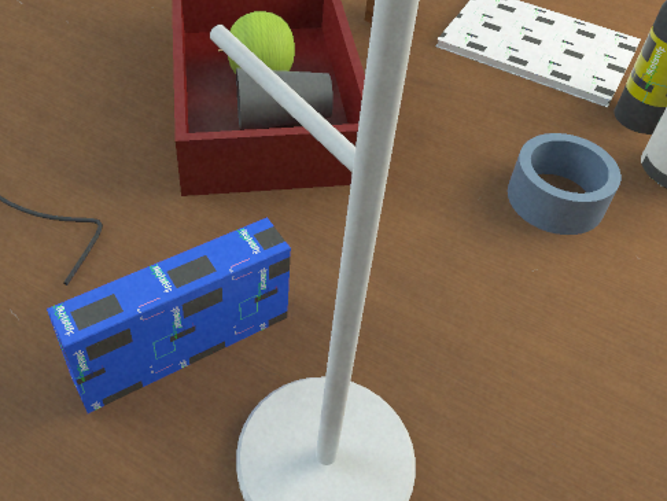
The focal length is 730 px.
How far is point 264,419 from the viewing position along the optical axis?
1.865 feet

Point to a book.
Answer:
(541, 45)

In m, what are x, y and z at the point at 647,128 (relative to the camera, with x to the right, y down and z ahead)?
(0.357, -0.140, 0.843)

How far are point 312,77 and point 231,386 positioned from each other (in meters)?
0.35

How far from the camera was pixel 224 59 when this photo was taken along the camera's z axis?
2.889ft

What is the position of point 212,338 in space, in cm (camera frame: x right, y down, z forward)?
(-10.0, 7.2, 59.9)

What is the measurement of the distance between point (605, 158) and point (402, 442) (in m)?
0.37

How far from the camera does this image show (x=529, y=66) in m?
0.90

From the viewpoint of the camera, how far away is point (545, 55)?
0.92 meters

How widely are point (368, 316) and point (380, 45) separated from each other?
0.41m

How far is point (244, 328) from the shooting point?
0.62 m

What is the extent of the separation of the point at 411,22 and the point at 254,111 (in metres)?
0.51

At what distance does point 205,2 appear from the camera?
882 millimetres

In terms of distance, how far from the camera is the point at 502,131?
2.738 ft

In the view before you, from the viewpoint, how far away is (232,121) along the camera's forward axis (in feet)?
2.65
